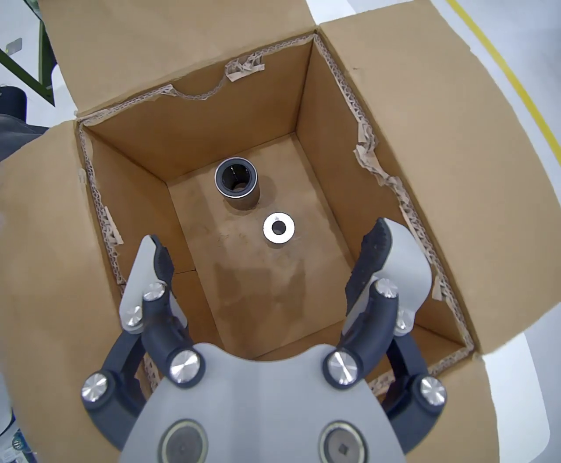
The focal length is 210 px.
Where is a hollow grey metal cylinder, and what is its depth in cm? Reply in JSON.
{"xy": [236, 180], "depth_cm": 29.3}
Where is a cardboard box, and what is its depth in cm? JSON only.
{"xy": [460, 174], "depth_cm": 15.2}
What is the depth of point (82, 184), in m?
0.158
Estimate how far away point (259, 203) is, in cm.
31.2
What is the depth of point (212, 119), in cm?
23.3
